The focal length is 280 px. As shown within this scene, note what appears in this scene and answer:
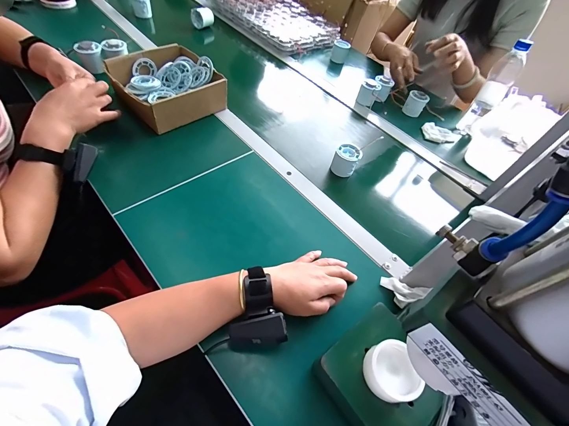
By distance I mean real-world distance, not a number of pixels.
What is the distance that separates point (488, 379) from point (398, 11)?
122.2 cm

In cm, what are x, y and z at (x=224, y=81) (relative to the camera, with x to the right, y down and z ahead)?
(-13.6, -29.7, 62.9)

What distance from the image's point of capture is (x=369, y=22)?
44.28 inches

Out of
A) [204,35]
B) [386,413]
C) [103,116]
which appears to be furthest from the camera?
[204,35]

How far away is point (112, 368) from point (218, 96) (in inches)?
21.62

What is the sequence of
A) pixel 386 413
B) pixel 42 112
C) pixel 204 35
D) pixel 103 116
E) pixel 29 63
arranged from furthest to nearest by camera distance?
pixel 204 35 > pixel 29 63 > pixel 103 116 > pixel 42 112 > pixel 386 413

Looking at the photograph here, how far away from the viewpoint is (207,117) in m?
0.645

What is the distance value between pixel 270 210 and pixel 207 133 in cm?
27.3

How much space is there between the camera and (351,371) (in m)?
0.333

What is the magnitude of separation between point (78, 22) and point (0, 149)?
2.794 feet

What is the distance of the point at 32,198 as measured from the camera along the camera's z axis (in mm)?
421

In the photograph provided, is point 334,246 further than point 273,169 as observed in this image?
No

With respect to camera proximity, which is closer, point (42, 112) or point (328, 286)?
point (328, 286)

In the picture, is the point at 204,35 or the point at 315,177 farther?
the point at 204,35

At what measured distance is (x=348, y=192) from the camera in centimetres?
61.0

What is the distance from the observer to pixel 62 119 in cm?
47.0

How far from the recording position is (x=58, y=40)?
40.10 inches

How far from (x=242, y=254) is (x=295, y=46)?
2.530ft

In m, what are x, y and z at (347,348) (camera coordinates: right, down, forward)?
(0.078, 0.169, 0.345)

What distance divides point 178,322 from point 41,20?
1245 mm

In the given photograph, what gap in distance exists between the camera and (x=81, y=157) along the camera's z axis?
18.01 inches

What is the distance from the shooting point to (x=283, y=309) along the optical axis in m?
0.362

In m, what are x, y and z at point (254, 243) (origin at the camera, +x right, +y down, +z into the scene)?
(-0.053, 0.054, 0.487)
